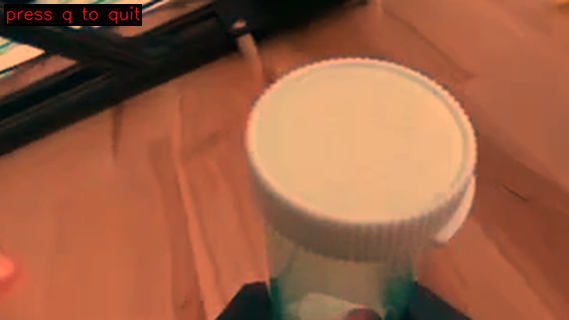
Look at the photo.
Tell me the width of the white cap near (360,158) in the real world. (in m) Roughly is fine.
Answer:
0.02
